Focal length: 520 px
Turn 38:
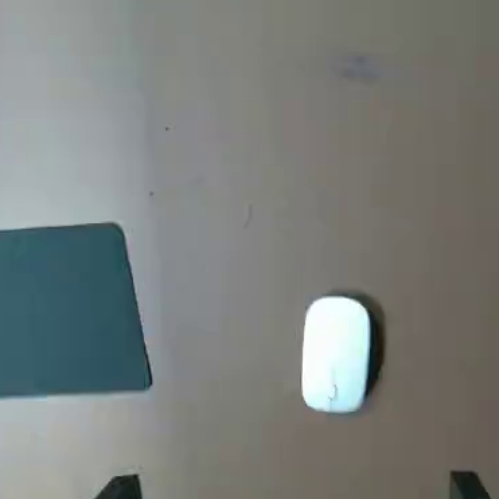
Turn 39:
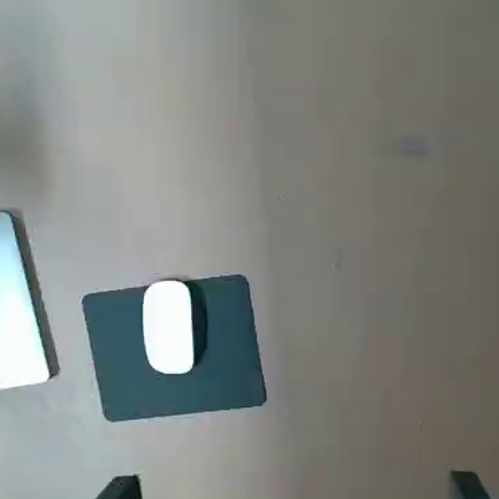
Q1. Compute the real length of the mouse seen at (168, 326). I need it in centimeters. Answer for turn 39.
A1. 11.3 centimetres

